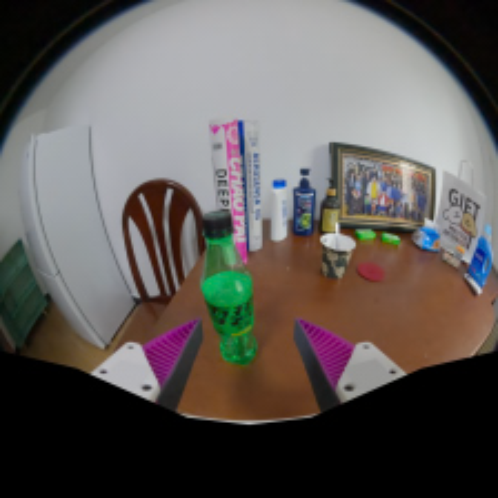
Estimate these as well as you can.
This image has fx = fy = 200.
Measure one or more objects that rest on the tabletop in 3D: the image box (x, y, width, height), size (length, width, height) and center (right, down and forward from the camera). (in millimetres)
- green plastic bottle: [200, 209, 58, 156]; [56, 29, 247]; [-21, 85, 233] mm

